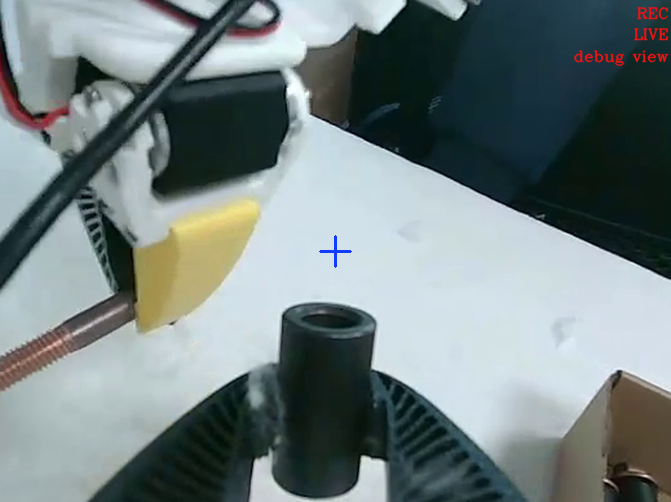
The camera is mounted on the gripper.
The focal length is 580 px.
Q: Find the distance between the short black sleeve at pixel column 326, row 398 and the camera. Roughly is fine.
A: I'd say 117 millimeters.
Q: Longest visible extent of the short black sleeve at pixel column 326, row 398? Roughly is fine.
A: 42 millimeters, roughly.
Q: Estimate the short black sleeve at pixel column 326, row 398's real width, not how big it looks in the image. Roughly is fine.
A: 20 millimeters
